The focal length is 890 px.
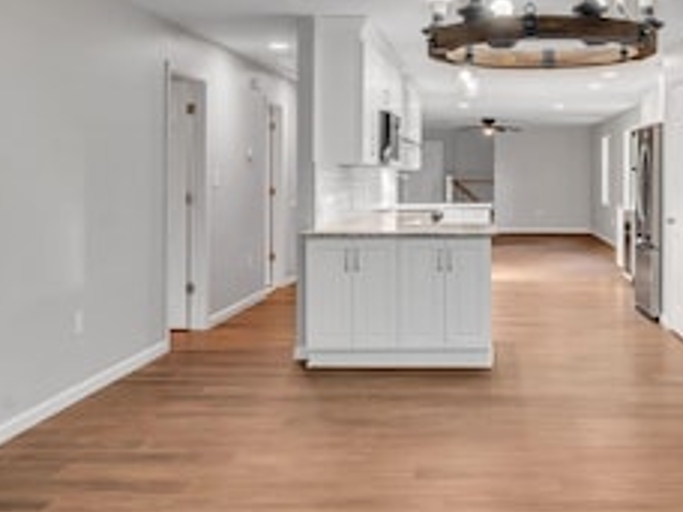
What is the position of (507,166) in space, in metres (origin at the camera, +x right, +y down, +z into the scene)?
(3.29, -1.77, 17.08)

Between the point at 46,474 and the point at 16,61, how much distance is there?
1904 mm

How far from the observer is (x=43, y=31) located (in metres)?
4.78

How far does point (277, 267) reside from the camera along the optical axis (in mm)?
9746

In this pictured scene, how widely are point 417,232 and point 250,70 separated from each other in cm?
328

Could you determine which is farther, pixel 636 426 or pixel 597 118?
pixel 597 118

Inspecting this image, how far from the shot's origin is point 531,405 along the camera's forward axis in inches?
193

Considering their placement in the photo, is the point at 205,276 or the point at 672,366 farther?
the point at 205,276

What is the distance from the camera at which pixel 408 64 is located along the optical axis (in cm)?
806

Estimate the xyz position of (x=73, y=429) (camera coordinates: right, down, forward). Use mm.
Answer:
(-1262, 833, 4845)

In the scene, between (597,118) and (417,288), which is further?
(597,118)

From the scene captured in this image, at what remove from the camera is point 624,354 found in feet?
19.9

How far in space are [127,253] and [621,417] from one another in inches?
125

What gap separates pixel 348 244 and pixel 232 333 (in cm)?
186

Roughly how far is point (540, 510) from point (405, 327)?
2.52 metres

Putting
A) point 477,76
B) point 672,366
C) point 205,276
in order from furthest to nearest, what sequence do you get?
point 477,76, point 205,276, point 672,366

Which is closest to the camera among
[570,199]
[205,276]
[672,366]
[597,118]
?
[672,366]

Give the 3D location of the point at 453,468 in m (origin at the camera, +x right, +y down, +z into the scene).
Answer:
(0.51, 0.91, 3.93)

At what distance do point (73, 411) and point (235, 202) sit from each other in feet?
10.6

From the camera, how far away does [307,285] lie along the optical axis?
5968 millimetres

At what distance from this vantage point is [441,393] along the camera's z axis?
5.24 metres

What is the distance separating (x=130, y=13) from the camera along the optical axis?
5.77 metres

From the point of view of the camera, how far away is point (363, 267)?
19.2 ft
